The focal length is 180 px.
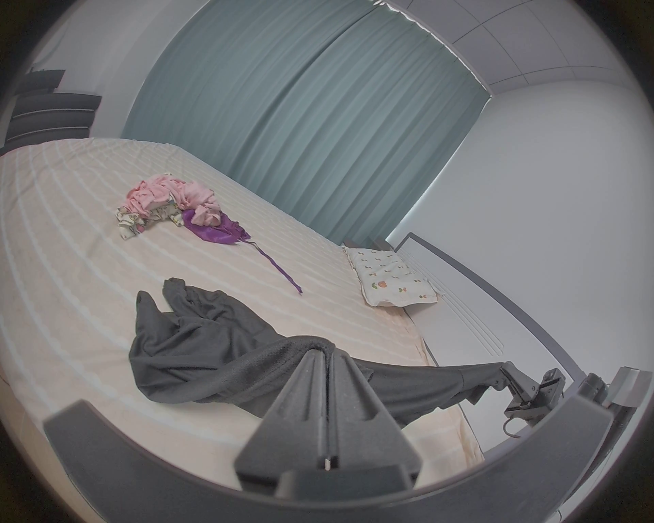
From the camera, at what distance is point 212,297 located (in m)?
0.298

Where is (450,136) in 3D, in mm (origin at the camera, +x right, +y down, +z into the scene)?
(1249, -1265, 1314)

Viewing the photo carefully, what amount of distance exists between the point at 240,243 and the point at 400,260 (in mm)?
1072

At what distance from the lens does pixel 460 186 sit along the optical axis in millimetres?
1136

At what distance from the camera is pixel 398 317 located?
91.1cm

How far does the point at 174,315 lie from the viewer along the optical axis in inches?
9.14

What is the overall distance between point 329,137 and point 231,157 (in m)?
0.881

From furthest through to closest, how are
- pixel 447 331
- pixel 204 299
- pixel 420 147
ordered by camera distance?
pixel 420 147
pixel 447 331
pixel 204 299

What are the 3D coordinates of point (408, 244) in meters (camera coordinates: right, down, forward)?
(0.664, -0.139, 1.353)

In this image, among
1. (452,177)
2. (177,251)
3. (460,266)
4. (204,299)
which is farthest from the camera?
(452,177)

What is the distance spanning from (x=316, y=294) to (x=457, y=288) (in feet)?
2.434

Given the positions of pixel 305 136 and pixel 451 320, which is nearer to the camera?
pixel 451 320

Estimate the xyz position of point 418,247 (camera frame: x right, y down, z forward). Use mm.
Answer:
(688, -107, 1223)

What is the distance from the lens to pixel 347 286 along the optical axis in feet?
2.788

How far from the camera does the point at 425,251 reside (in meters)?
1.136

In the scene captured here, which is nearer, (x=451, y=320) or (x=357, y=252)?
(x=451, y=320)

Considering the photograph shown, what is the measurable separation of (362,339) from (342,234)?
4.320 feet

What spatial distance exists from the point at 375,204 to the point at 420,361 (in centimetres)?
139.3

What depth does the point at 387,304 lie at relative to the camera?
85.3cm

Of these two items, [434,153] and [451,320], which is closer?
[451,320]

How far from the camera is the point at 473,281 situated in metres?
0.723

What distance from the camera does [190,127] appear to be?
1157 mm

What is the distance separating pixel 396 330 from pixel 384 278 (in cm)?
29.0
